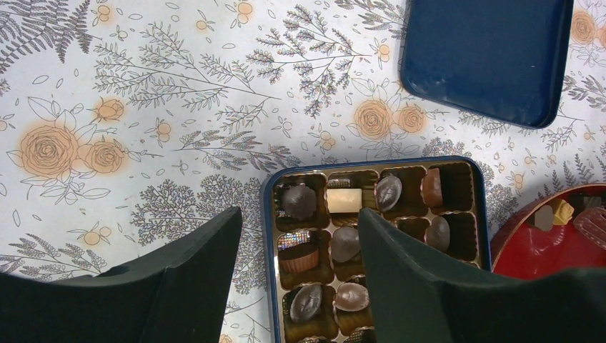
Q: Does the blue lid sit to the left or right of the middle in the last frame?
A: right
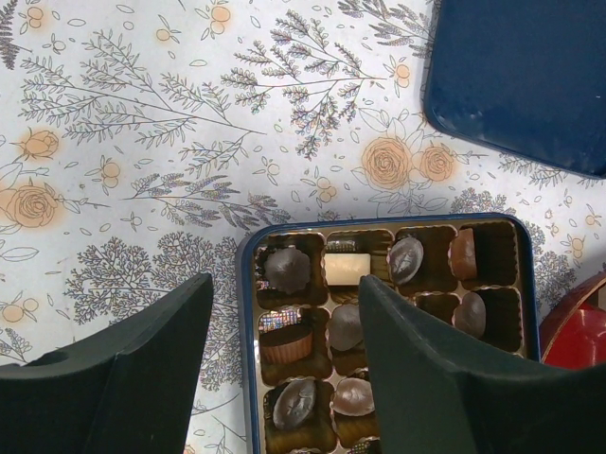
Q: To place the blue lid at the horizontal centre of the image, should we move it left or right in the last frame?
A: left
